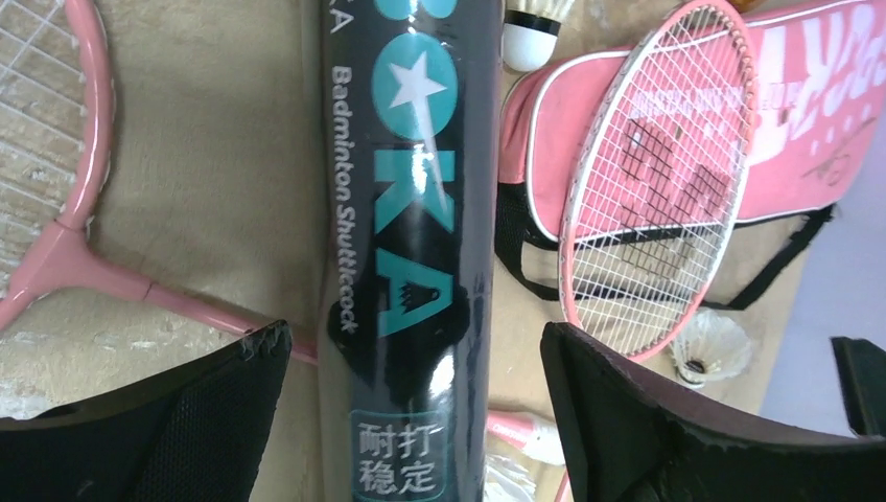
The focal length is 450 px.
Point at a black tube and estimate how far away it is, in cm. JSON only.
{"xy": [411, 60], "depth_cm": 11.1}
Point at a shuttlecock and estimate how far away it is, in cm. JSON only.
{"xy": [527, 47], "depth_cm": 20.8}
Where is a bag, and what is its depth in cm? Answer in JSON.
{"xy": [822, 81], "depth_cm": 39.9}
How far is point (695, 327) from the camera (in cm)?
42.5
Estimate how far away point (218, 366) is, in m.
0.10
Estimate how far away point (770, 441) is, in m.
0.06
